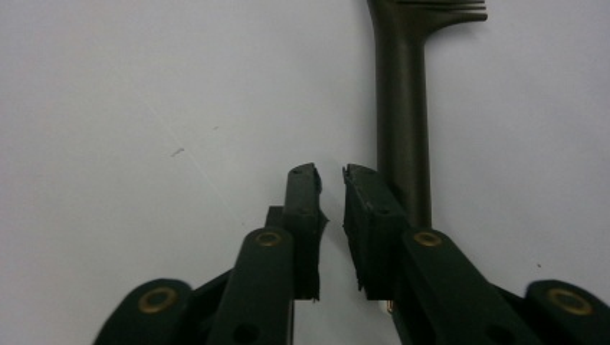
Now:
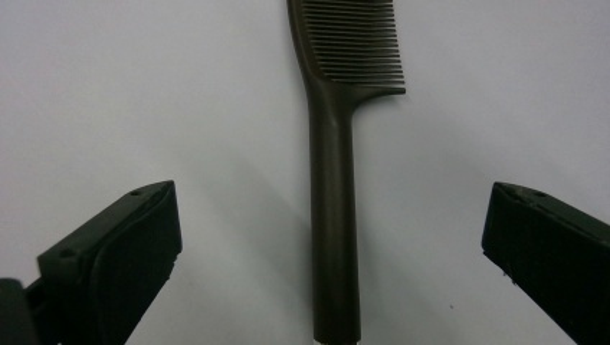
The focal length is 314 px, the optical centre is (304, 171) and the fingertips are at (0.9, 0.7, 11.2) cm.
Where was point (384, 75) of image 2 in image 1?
[463, 1]
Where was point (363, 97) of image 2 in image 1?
[438, 23]
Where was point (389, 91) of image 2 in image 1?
[468, 17]
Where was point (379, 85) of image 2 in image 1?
[457, 11]
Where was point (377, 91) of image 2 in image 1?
[455, 17]
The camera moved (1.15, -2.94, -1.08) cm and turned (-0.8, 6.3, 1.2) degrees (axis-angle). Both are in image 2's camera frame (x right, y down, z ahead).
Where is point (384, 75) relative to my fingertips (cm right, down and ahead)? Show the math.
Match in image 1: (463, 1)
Lens distortion: small
Without the rotation = (463, 1) rotated by (0.8, -6.3, -1.2) degrees = (419, 1)
Disparity in y = 1 - 75 = -74 px
Pixels from centre = 1 - 171 = -170 px
Depth = (focal length · move down - pixels from centre · move ahead) / disparity = (314 · (-2.94) - (-170) · (-1.08)) / (-74) = (-923.16 - 183.6) / (-74) = -1106.76 / (-74) = 15.0 cm
Right of the camera = (x - centre x) · depth / focal length = (384 - 304) · 15.0 / 314 = 3.8 cm
Down from the camera = (y - centre y) · depth / focal length = (75 - 171) · 15.0 / 314 = -4.6 cm
Offset = (right, down, depth) - fingertips = (3.8, -4.6, 15.0) - (0.9, 0.7, 11.2) = (2.9, -5.3, 3.8) cm
Between the fingers? no
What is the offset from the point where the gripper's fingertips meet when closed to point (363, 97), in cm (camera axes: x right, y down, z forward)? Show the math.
Match in image 1: (438, 23)
Lens distortion: small
Without the rotation = (438, 23) rotated by (0.8, -6.3, -1.2) degrees = (397, 21)
Disparity in y = 21 - 97 = -76 px
Pixels from centre = 21 - 171 = -150 px
Depth = (focal length · move down - pixels from centre · move ahead) / disparity = (314 · (-2.94) - (-150) · (-1.08)) / (-76) = (-923.16 - 162) / (-76) = -1085.16 / (-76) = 14.3 cm
Right of the camera = (x - centre x) · depth / focal length = (363 - 304) · 14.3 / 314 = 2.7 cm
Down from the camera = (y - centre y) · depth / focal length = (97 - 171) · 14.3 / 314 = -3.4 cm
Offset = (right, down, depth) - fingertips = (2.7, -3.4, 14.3) - (0.9, 0.7, 11.2) = (1.8, -4.1, 3.1) cm
Between the fingers? no
